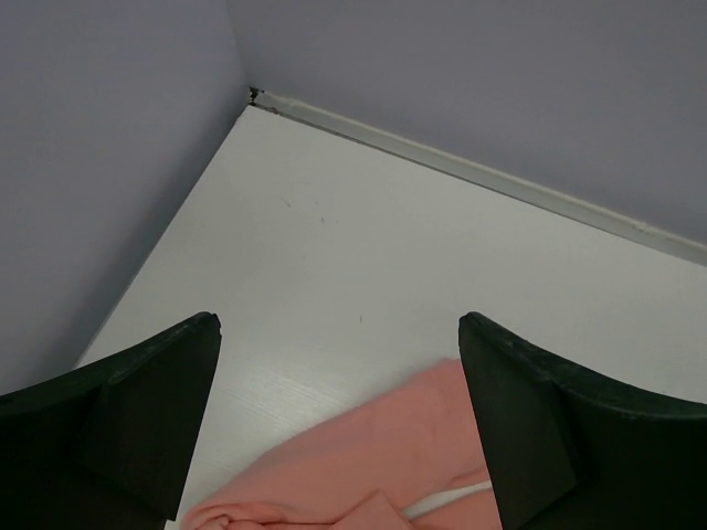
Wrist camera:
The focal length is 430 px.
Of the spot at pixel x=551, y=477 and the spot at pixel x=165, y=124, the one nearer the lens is the spot at pixel x=551, y=477.
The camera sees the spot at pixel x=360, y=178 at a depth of 60.4 centimeters.
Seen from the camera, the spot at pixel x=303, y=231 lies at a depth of 56.7 centimeters.
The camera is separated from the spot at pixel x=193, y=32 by 51.9 centimeters.
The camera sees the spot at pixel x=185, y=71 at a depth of 53.1 centimeters.
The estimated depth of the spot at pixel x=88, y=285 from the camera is 50.7 centimeters.
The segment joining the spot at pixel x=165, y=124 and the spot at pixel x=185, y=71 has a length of 7.0 centimeters.
